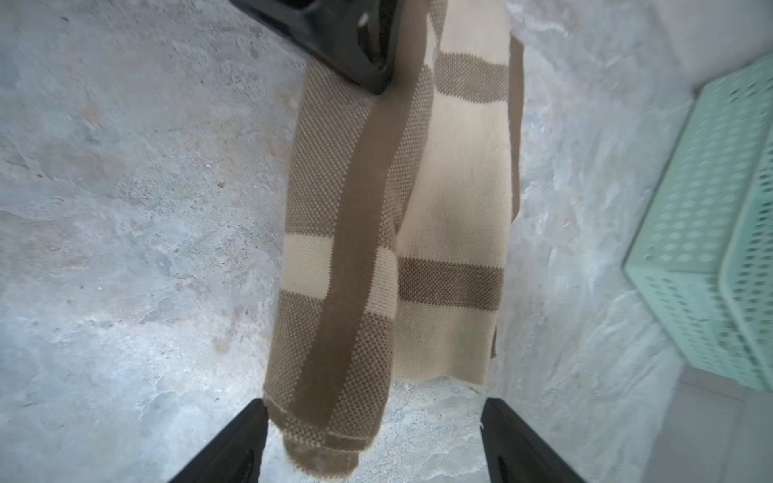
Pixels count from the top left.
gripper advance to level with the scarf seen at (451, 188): 0.155 meters
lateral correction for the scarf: right
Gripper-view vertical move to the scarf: up
